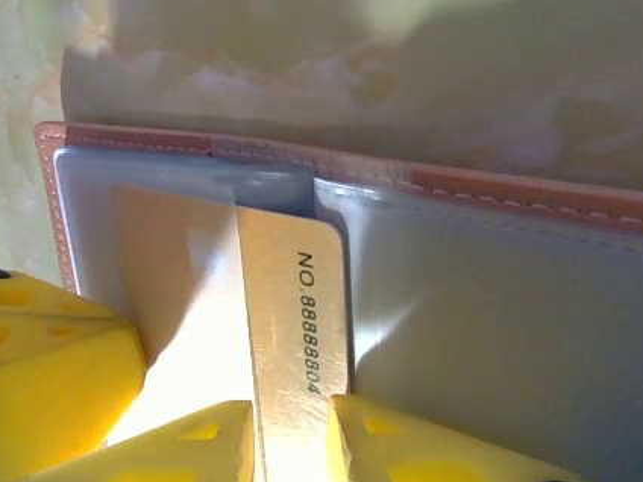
Where along the depth axis is the surface at (392, 232), counting from the camera, in centimetres? Round it.
8
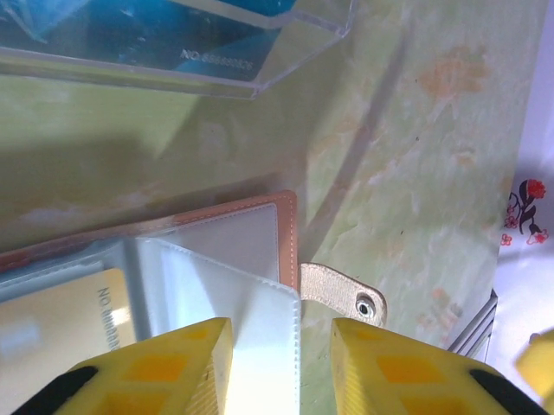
Where along the depth axis is the surface at (106, 303), counting from the camera, in centimetres? Round it.
10
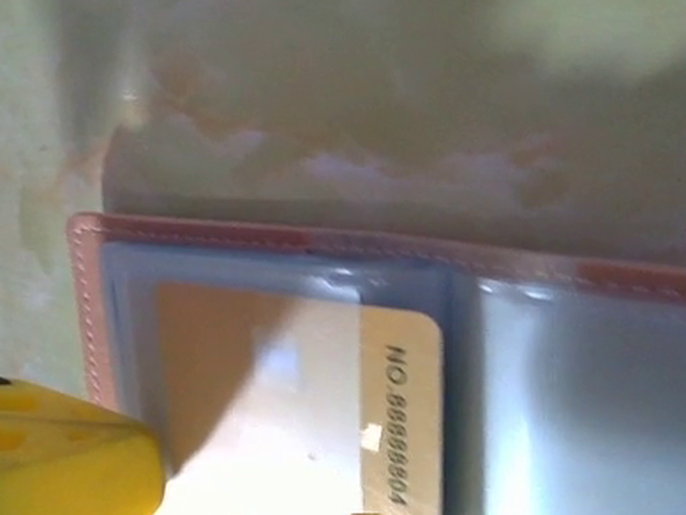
Where along the depth axis is the surface at (678, 173), counting from the camera, in centimetres? Round it.
9
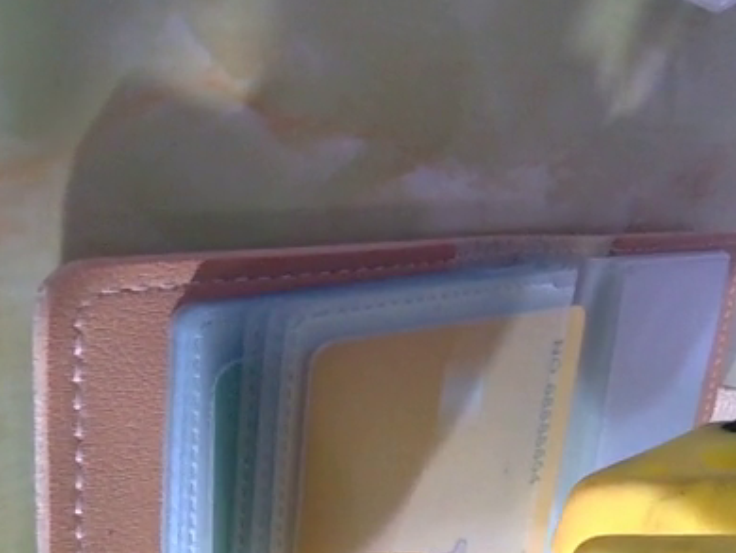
Where along the depth axis is the surface at (727, 21), counting from the camera, in centimetres? Round it.
16
